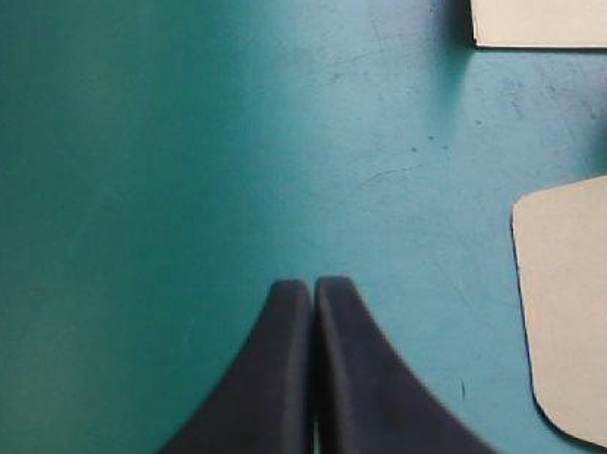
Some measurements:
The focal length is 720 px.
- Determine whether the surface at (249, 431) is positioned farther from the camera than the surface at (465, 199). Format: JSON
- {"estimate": false}
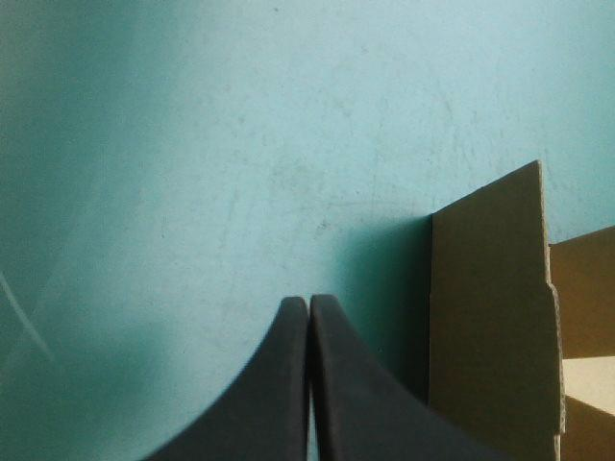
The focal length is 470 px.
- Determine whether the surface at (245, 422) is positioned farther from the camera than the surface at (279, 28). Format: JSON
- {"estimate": false}
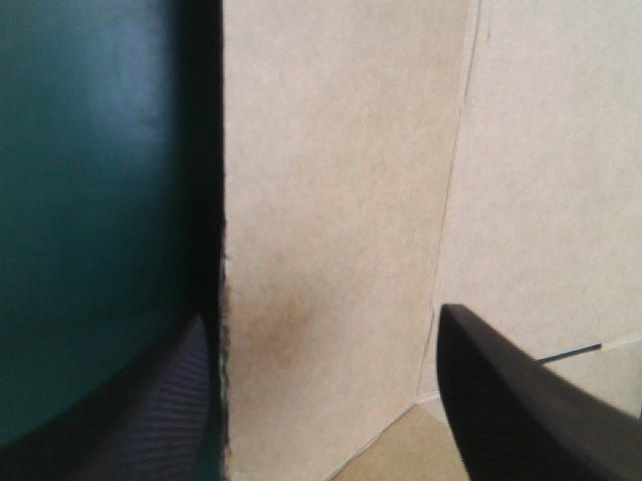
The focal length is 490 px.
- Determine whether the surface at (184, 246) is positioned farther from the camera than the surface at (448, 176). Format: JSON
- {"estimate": false}
